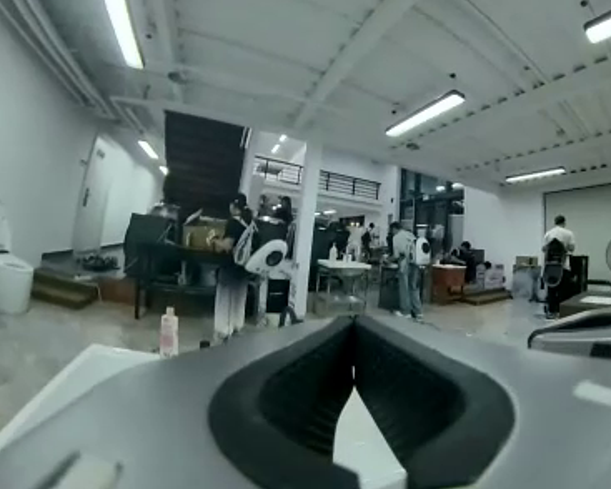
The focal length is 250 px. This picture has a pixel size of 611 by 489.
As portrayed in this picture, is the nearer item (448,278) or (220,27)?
(220,27)

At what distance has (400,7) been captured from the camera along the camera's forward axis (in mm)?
1153

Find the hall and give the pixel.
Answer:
(560, 265)

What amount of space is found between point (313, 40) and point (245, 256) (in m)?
2.16

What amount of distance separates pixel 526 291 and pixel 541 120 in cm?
424.5

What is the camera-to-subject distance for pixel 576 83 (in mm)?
1250

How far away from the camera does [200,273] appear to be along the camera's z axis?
11.669ft

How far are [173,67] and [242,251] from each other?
2089 mm

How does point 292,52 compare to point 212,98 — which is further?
point 212,98

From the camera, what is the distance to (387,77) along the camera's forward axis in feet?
7.38

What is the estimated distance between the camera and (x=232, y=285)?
2650 mm

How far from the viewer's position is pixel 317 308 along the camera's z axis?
13.172ft

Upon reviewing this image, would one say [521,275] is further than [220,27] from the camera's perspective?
Yes

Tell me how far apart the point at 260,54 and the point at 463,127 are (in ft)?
9.26

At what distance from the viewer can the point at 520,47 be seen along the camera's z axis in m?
1.25

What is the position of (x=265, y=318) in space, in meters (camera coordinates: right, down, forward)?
(-0.498, 0.913, 3.155)

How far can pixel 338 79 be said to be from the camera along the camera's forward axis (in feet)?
7.09

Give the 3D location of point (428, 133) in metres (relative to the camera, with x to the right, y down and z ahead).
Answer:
(1.930, -1.732, 3.385)
